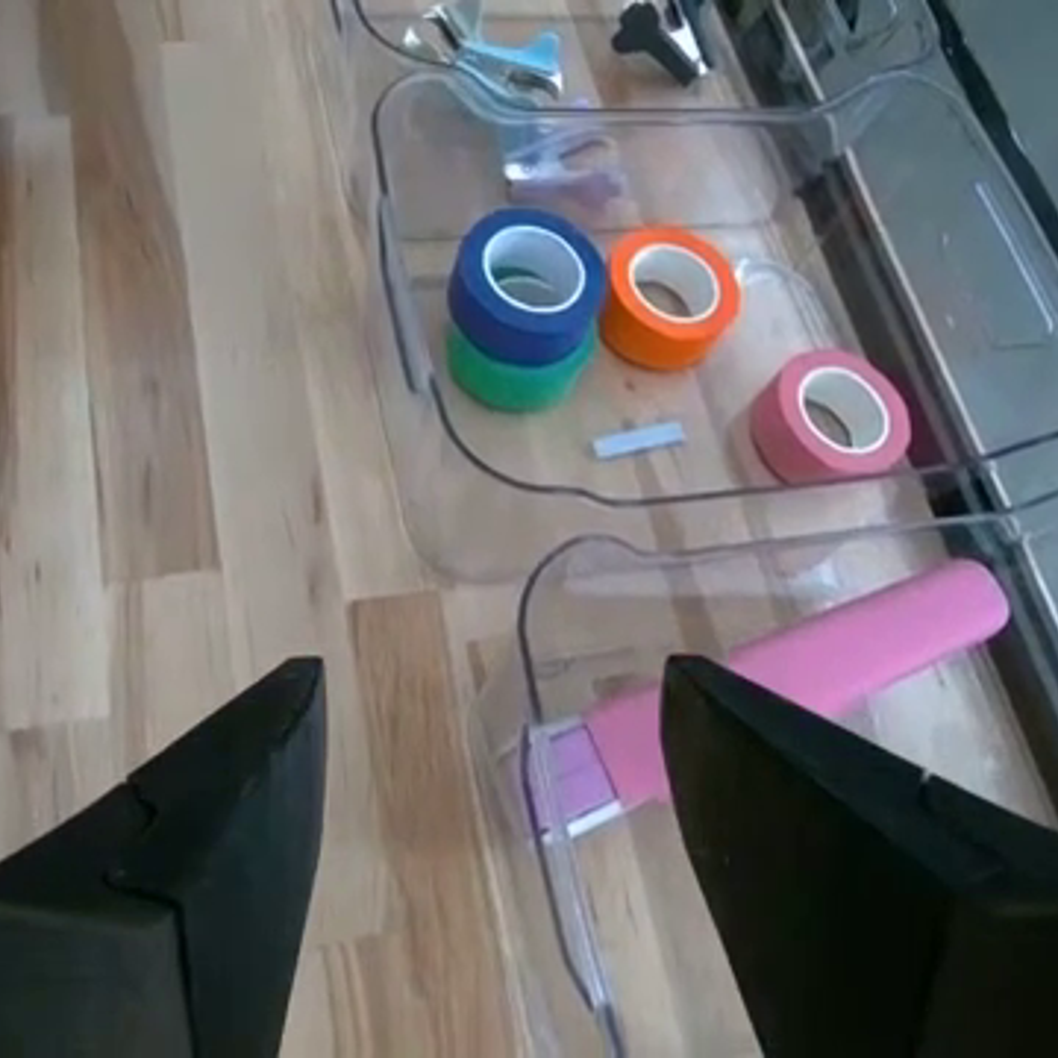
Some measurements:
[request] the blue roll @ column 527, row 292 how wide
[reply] Roughly 5.9 centimetres.
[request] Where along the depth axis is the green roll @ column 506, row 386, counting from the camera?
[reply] The depth is 40.0 centimetres.
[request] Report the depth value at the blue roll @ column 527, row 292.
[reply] It's about 39.5 centimetres away.
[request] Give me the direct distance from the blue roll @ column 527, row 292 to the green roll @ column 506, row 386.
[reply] Looks like 3.9 centimetres.
